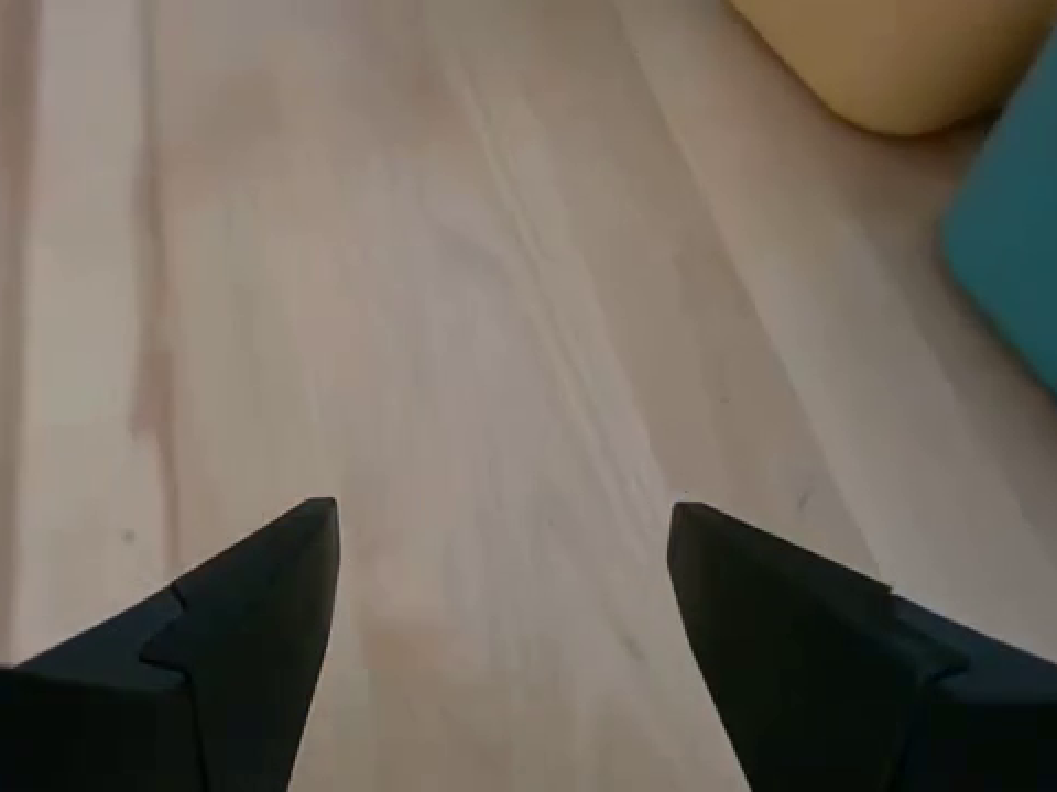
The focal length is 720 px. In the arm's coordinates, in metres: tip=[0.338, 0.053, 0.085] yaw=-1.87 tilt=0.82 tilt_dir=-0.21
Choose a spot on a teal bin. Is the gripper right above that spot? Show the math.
Teal bin: at (1042, 232)
Spot straight below the gripper: (515, 623)
Gap right in the image ≈ 0.137 m
Gap up in the image ≈ 0.086 m
Image right, in the arm's axes = (cos(yaw), sin(yaw)) = (cos(-1.87), sin(-1.87)) = (-0.295, -0.956)
Image up, in the arm's axes = (-sin(yaw), cos(yaw)) = (0.956, -0.295)
Move = gap right × image right + gap up × image up = 0.137 × (-0.295, -0.956) + 0.086 × (0.956, -0.295) = (0.042, -0.156) m
Target = tip + move = (0.338, 0.053) + (0.042, -0.156) = (0.380, -0.103) m
Distance to move = √(0.042² + (-0.156)²) = 0.162 m
Lined up (within 0.02 m)? 0.162 ≥ 0.02, so no
